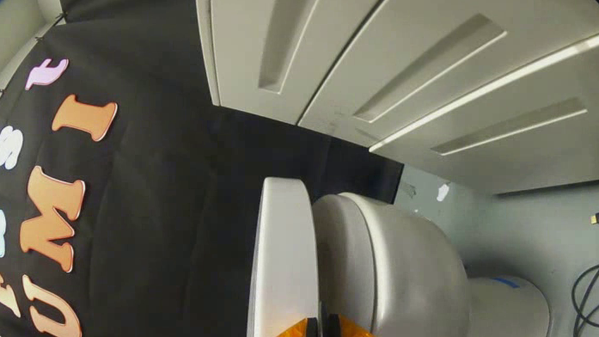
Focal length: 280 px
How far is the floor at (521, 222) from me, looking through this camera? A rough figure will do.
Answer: Approximately 0.41 m
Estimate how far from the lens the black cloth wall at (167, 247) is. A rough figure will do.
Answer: Approximately 0.89 m
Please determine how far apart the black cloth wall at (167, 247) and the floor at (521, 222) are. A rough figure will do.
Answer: Approximately 1.05 m
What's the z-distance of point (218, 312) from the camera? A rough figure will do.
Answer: Approximately 0.91 m
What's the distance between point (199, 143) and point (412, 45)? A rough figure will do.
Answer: Approximately 0.89 m
